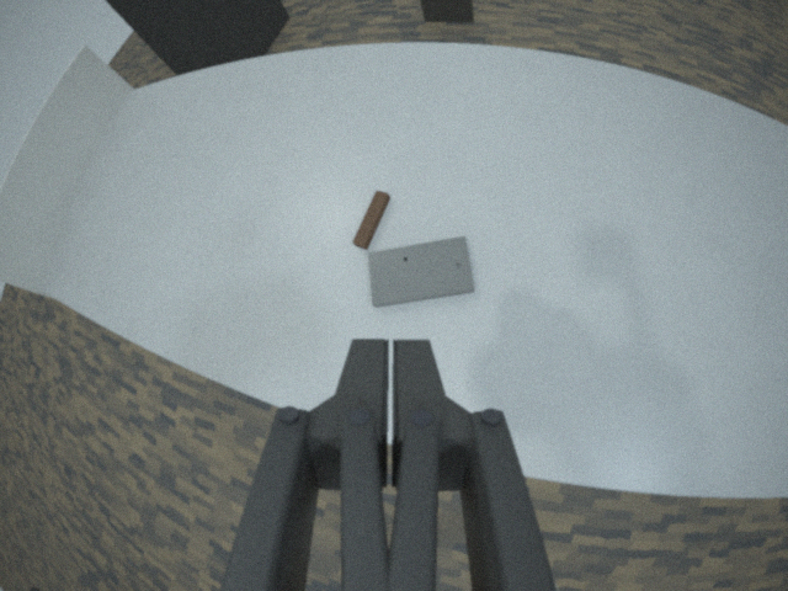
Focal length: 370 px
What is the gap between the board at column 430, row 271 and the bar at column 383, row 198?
approximately 0.9 centimeters

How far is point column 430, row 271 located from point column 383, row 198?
approximately 10.4 centimeters

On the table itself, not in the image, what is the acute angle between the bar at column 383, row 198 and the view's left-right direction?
approximately 67 degrees

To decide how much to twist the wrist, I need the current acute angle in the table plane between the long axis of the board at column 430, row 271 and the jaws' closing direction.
approximately 6 degrees

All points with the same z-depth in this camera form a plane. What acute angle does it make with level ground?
approximately 20 degrees

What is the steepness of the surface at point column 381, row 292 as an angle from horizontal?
approximately 0 degrees

